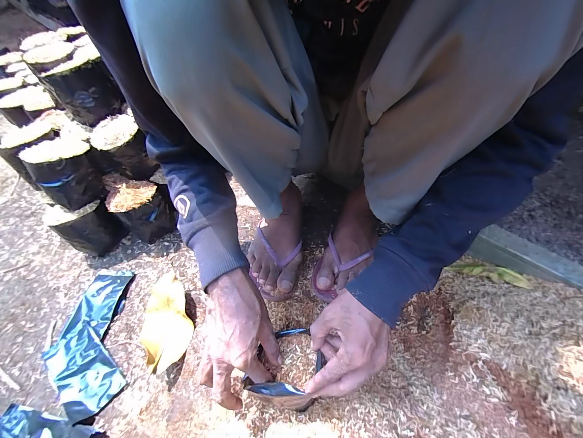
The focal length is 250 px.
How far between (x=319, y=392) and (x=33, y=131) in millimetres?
696

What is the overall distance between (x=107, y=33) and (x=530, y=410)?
0.511m

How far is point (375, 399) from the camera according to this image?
0.318 metres

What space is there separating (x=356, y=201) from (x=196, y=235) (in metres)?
0.310

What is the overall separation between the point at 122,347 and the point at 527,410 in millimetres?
553

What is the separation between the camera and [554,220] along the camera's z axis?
54.0 cm

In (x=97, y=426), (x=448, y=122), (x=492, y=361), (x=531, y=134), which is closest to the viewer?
(x=448, y=122)

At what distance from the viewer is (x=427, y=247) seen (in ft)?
0.924

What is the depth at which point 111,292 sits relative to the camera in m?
0.477

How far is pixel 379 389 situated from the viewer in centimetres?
33.1

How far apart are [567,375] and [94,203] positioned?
2.424 feet

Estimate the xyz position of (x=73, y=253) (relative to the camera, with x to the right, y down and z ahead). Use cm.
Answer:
(-48.0, 7.7, 54.9)

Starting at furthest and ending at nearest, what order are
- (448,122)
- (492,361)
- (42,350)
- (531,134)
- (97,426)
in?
(42,350) > (97,426) > (492,361) > (531,134) > (448,122)

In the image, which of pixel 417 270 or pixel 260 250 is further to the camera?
pixel 260 250

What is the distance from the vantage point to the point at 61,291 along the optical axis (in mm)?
488

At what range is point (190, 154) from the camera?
0.328 metres

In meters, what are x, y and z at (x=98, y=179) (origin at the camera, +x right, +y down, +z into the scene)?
(-0.386, -0.080, 0.497)

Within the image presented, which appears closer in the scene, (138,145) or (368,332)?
(368,332)

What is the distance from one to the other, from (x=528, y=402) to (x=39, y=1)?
227.7 centimetres

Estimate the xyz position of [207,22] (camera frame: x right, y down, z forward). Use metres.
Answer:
(-0.055, -0.128, 0.163)

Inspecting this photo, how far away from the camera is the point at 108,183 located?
0.524 metres

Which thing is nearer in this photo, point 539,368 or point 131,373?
point 539,368

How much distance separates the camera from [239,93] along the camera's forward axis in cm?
19.7
